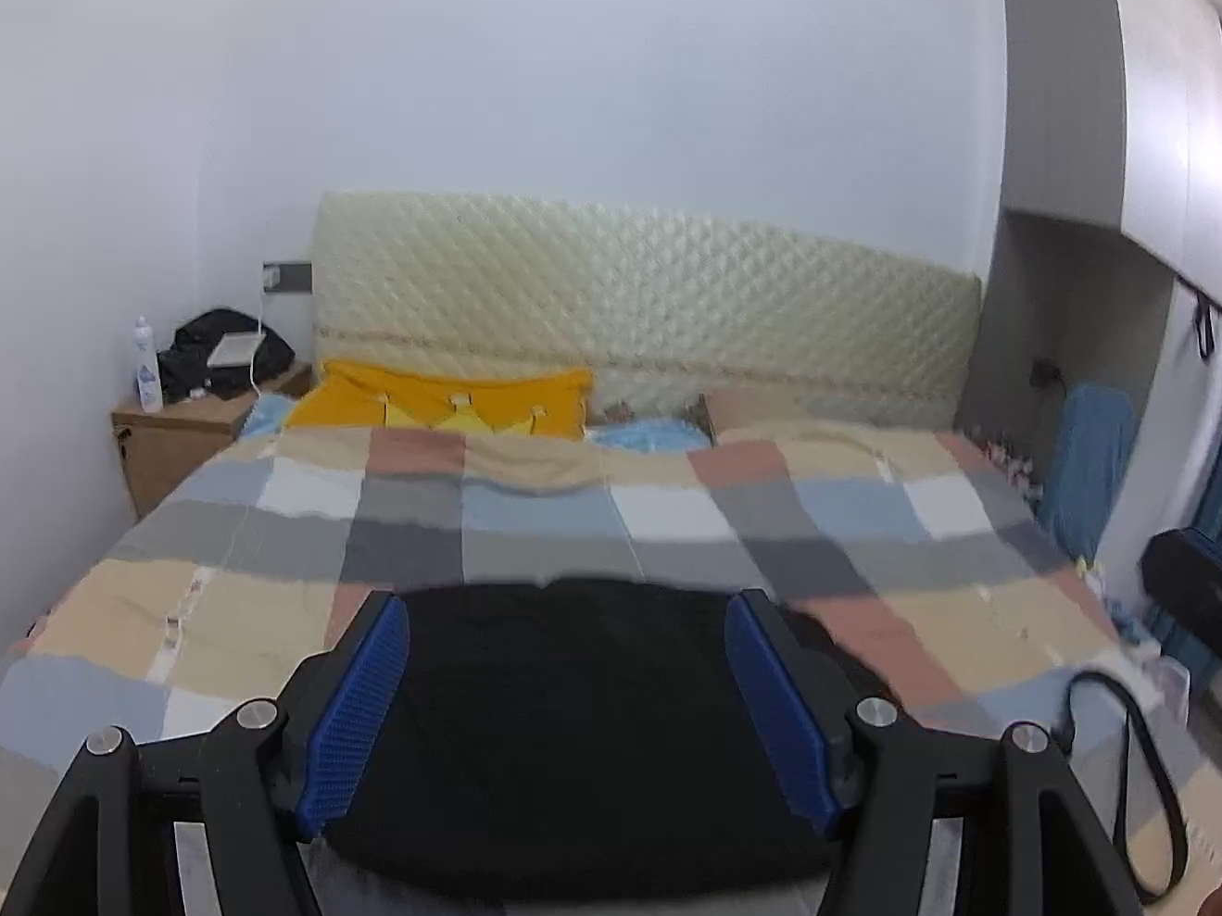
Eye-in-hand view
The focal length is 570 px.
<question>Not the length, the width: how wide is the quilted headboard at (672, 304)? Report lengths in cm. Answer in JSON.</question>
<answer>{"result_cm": 46.4}</answer>
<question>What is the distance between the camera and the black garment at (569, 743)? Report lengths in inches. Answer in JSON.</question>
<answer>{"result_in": 15.2}</answer>
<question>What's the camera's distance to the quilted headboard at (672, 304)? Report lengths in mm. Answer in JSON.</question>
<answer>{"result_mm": 1283}</answer>
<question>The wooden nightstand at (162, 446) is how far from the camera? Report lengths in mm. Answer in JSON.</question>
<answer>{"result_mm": 1088}</answer>
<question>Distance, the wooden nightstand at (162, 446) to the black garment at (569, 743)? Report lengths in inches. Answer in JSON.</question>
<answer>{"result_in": 47.5}</answer>
